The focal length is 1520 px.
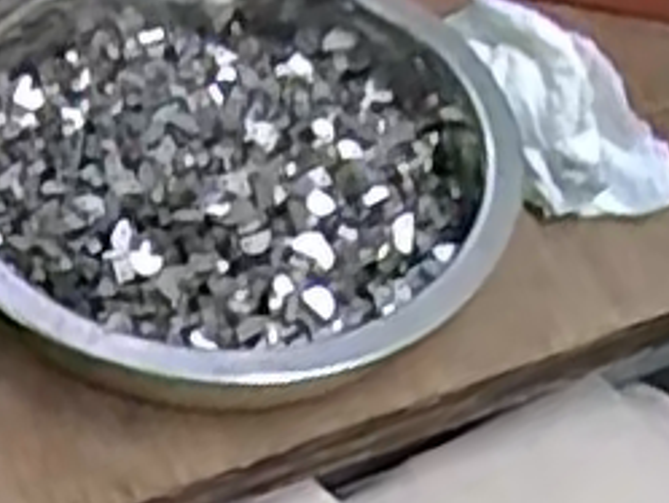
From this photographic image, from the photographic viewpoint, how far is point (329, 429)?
30.8cm

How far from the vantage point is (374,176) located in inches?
12.78

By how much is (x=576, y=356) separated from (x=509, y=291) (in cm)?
2.0

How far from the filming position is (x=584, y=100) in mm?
350

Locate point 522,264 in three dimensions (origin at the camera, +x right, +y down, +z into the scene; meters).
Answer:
(0.041, 0.003, 0.341)

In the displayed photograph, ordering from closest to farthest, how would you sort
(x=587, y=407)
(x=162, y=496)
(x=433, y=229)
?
(x=162, y=496)
(x=433, y=229)
(x=587, y=407)

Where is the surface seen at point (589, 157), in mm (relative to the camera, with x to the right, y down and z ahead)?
(56, -21, 345)

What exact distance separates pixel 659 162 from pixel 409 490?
0.092 meters

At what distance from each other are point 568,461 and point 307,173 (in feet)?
0.323

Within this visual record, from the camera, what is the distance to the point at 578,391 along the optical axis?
369 mm

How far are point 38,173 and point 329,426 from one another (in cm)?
7.8

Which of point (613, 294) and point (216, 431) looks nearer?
point (216, 431)

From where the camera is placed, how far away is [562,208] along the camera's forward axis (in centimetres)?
34.7

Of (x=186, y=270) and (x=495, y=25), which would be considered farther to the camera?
(x=495, y=25)

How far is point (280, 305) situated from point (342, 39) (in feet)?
0.314

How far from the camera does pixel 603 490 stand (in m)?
0.350

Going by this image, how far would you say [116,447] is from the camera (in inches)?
11.71

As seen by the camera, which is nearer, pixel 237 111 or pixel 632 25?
pixel 237 111

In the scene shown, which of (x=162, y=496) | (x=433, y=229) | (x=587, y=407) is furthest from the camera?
(x=587, y=407)

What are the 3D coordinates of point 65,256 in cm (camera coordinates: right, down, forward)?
(-5.3, 0.1, 29.6)

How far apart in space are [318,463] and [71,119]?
8.8 cm

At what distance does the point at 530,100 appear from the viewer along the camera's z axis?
350 mm

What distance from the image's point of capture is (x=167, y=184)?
0.301 metres
